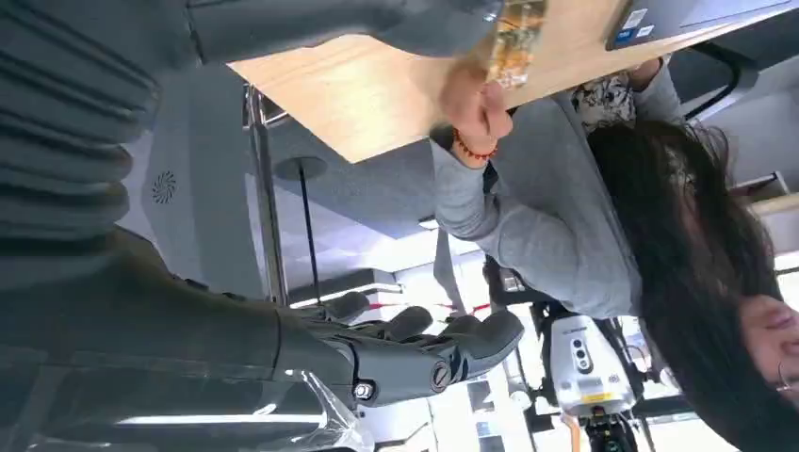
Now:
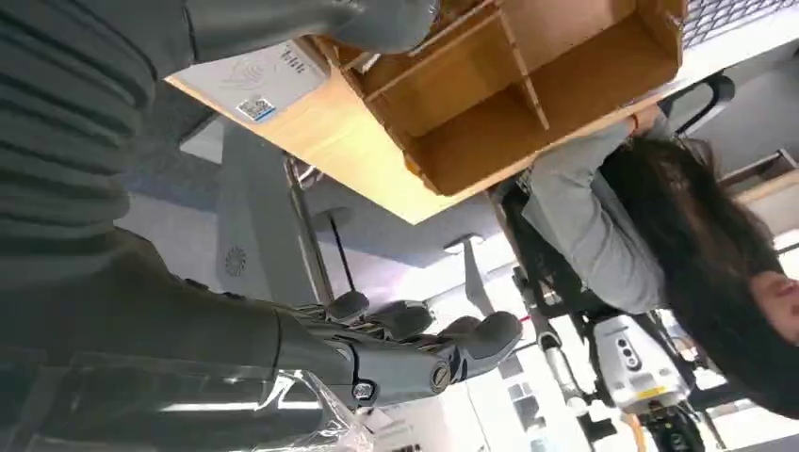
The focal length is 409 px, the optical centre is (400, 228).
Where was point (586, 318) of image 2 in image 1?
[546, 313]
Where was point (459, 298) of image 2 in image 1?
[429, 277]
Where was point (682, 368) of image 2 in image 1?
[633, 378]
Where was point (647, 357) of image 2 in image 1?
[600, 361]
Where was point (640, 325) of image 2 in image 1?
[599, 328]
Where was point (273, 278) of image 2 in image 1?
[203, 212]
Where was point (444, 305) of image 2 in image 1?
[414, 281]
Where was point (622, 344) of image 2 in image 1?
[577, 344]
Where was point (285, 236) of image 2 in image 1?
[227, 169]
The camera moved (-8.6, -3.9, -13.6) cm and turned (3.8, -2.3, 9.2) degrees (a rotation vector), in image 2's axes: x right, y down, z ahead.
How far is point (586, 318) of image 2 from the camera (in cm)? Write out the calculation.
Same point in image 1: (546, 313)
Lens distortion: small
With the camera's turn undone = (546, 313) rotated by (-3.8, 2.3, -9.2) degrees = (581, 317)
Disparity in x = 581 - 586 = -5 px, too small to triangulate
Depth ≈ 185.2 cm
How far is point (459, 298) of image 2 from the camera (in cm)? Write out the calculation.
Same point in image 1: (429, 277)
Lens distortion: small
With the camera's turn undone = (429, 277) rotated by (-3.8, 2.3, -9.2) degrees = (456, 298)
Disparity in x = 456 - 459 = -3 px, too small to triangulate
Depth ≈ 551.2 cm
